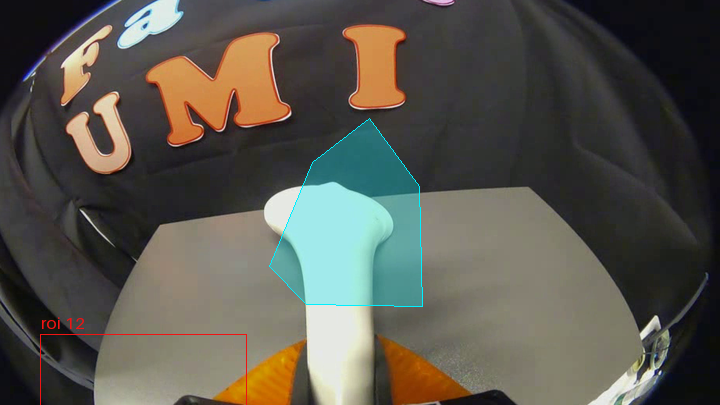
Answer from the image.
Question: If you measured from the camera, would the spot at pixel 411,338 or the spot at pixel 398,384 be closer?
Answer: the spot at pixel 398,384

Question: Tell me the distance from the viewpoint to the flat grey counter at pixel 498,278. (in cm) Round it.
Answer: 19 centimeters

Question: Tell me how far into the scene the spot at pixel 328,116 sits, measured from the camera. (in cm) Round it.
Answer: 68 centimeters

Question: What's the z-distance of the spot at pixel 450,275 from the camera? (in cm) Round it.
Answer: 20 centimeters

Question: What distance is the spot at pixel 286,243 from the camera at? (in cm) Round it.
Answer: 24 centimeters

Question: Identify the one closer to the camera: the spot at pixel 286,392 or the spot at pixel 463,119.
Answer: the spot at pixel 286,392

